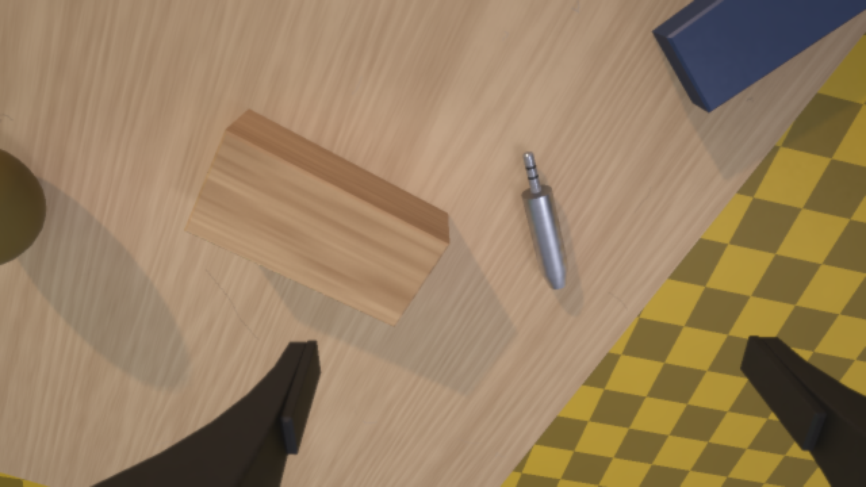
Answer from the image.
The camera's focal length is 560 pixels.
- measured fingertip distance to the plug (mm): 91
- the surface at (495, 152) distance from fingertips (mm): 98
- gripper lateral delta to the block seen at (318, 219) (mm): 52 to the left
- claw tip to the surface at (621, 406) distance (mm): 158
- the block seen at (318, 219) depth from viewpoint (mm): 168
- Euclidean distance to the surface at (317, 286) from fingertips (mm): 96
